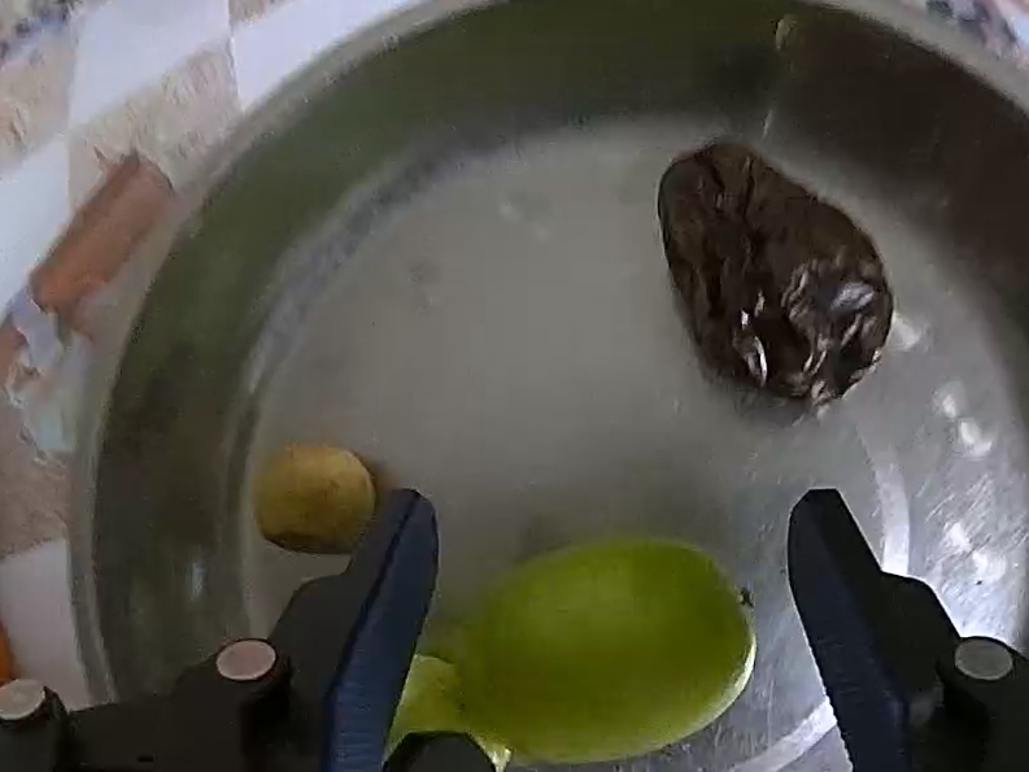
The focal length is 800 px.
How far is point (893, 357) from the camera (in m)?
0.154
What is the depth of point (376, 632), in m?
0.085
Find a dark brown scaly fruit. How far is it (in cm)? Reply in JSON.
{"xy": [772, 288], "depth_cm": 13.1}
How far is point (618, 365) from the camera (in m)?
0.164
